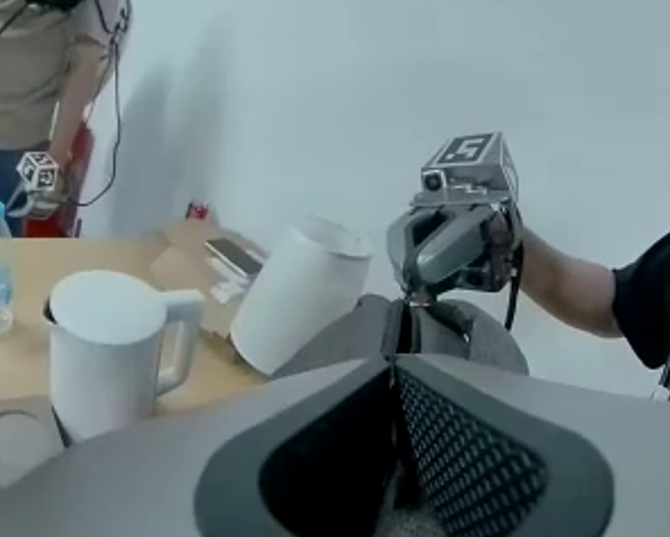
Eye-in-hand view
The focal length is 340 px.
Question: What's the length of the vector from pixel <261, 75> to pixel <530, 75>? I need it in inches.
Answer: 25.7

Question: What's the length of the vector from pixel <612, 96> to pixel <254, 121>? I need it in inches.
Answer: 31.9

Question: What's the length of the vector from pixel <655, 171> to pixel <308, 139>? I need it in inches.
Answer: 28.0

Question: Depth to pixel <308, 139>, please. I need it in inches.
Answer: 29.4

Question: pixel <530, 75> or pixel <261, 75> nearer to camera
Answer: pixel <530, 75>

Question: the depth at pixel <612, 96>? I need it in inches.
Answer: 16.8

